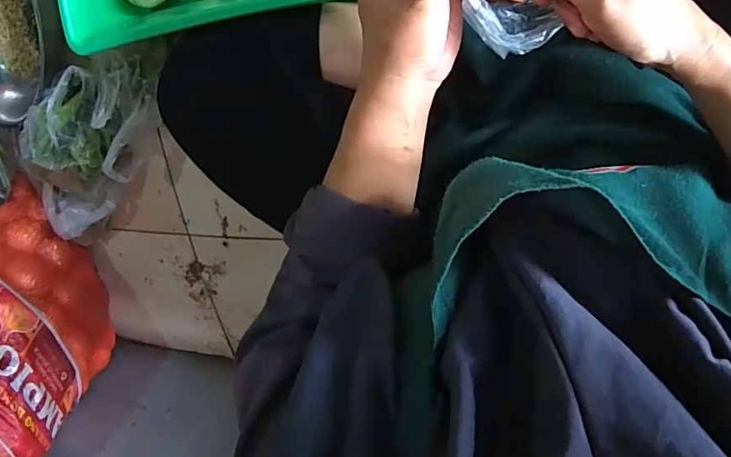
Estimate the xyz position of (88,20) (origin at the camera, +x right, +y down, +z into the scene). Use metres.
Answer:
(-0.303, -0.199, 0.453)

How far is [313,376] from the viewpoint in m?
0.26

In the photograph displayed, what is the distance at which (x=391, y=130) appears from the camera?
12.17 inches

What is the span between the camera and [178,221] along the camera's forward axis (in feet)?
2.33

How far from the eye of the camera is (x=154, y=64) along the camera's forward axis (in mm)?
546

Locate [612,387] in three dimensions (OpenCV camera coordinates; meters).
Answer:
(0.085, 0.060, 0.162)

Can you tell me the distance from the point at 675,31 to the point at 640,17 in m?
0.02

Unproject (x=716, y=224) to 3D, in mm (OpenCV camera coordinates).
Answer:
(181, 4, 223)

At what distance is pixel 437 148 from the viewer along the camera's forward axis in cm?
42.0

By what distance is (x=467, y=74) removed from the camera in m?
0.41

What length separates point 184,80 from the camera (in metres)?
0.44

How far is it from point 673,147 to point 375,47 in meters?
0.23

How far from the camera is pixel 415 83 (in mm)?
292

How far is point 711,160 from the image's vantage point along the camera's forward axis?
299mm
